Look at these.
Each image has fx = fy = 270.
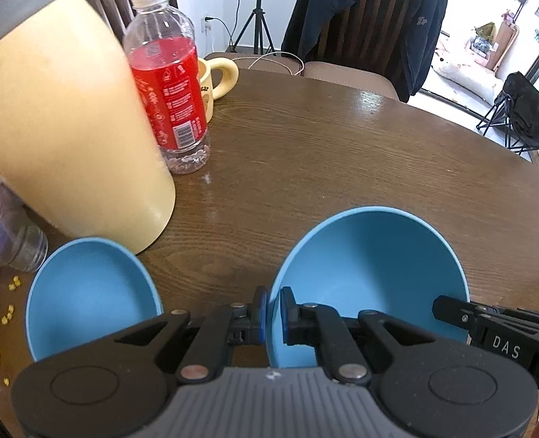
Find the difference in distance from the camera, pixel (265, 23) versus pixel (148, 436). around 118.1cm
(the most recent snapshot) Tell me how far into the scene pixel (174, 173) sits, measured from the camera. around 31.7cm
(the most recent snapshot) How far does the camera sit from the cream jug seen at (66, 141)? around 12.6cm
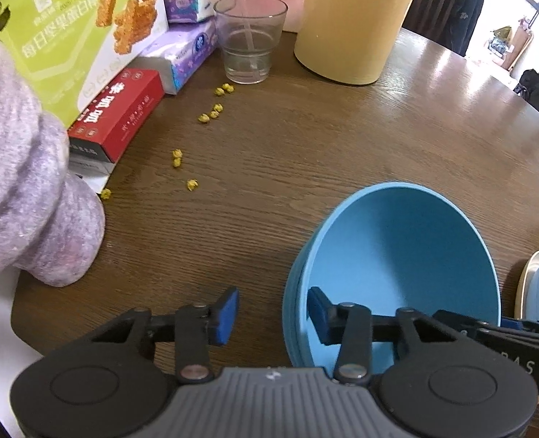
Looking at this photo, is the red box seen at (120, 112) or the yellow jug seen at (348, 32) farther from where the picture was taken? the yellow jug
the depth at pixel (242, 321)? around 21.5cm
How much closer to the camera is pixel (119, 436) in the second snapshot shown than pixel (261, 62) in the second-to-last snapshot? 85.3cm
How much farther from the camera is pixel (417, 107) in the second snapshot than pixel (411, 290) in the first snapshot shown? 15.5cm
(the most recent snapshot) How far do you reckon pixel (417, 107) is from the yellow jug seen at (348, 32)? around 16.1cm
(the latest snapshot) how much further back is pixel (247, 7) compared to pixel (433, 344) around 20.7cm
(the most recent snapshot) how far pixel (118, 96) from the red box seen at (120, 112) around 2.9cm
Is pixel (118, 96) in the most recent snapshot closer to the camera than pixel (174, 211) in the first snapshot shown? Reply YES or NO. YES
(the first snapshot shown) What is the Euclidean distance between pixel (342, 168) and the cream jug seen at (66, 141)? around 30.3cm
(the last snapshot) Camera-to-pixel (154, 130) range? around 28.5cm
